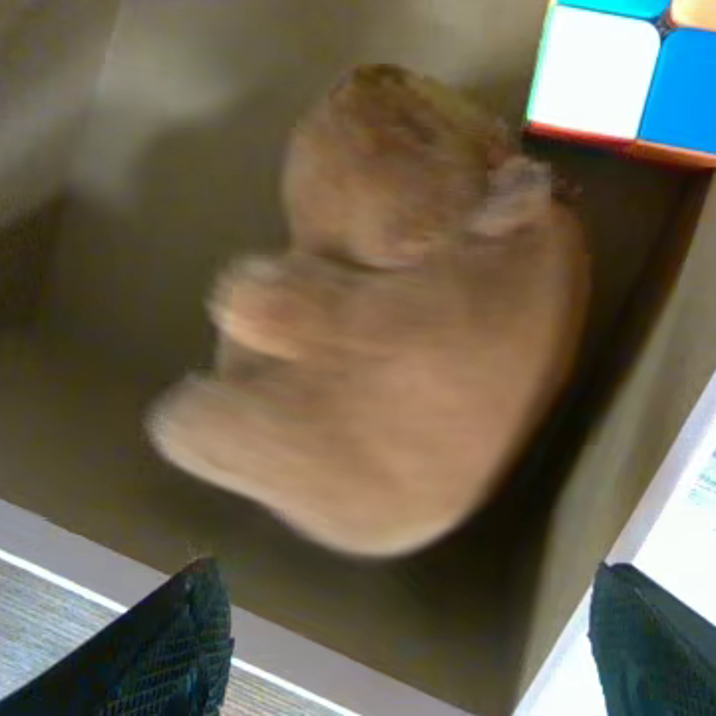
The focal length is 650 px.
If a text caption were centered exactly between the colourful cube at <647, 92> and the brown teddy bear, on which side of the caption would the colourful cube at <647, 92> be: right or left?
Right
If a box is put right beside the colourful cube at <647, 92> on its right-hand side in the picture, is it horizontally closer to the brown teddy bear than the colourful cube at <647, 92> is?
No
